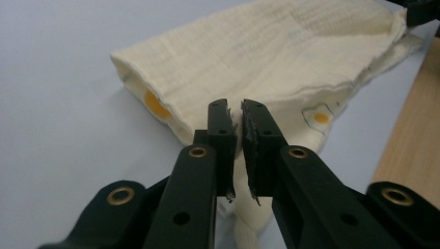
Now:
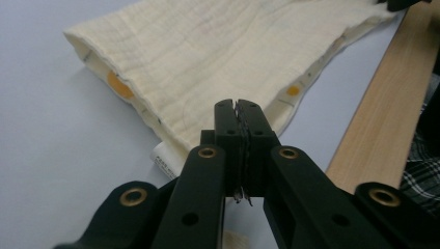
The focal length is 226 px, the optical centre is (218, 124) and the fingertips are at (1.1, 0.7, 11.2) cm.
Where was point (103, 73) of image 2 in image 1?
[141, 93]
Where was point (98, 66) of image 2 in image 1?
[136, 87]
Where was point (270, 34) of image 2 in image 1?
[297, 64]
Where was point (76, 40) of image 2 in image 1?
[121, 62]
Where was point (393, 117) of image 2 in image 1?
[425, 151]
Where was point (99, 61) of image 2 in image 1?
[138, 82]
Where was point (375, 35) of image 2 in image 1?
[399, 70]
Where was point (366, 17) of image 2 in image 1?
[390, 48]
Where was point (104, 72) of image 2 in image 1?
[141, 92]
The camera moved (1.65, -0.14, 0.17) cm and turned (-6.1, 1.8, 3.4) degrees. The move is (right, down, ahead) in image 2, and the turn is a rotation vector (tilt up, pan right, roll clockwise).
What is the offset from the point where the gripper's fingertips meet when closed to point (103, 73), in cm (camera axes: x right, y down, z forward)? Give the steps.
Match in image 1: (141, 93)
Lens distortion: small
With the camera's turn undone = (141, 93) rotated by (6.1, -1.8, -3.4) degrees = (129, 73)
Parallax in x = 129 - 103 = 26 px
Pixels from centre = 129 - 218 = -89 px
Depth = (focal length · move right - pixels from centre · move ahead) / parallax = (226 · 1.65 - (-89) · 0.17) / 26 = (372.9 - (-15.13)) / 26 = 388.03 / 26 = 14.9 cm
Right of the camera = (x - centre x) · depth / focal length = (103 - 218) · 14.9 / 226 = -7.6 cm
Down from the camera = (y - centre y) · depth / focal length = (73 - 124) · 14.9 / 226 = -3.4 cm
From the fingertips = (right, down, depth) - fingertips = (-7.6, -3.4, 14.9) - (1.1, 0.7, 11.2) = (-8.7, -4.1, 3.7) cm
Between the fingers? no
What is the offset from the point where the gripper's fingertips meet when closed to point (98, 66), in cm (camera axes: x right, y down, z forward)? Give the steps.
Match in image 1: (136, 87)
Lens distortion: small
With the camera's turn undone = (136, 87) rotated by (6.1, -1.8, -3.4) degrees = (123, 67)
Parallax in x = 123 - 98 = 25 px
Pixels from centre = 123 - 218 = -95 px
Depth = (focal length · move right - pixels from centre · move ahead) / parallax = (226 · 1.65 - (-95) · 0.17) / 25 = (372.9 - (-16.15)) / 25 = 389.05 / 25 = 15.6 cm
Right of the camera = (x - centre x) · depth / focal length = (98 - 218) · 15.6 / 226 = -8.3 cm
Down from the camera = (y - centre y) · depth / focal length = (66 - 124) · 15.6 / 226 = -4.0 cm
From the fingertips = (right, down, depth) - fingertips = (-8.3, -4.0, 15.6) - (1.1, 0.7, 11.2) = (-9.4, -4.7, 4.4) cm
Between the fingers? no
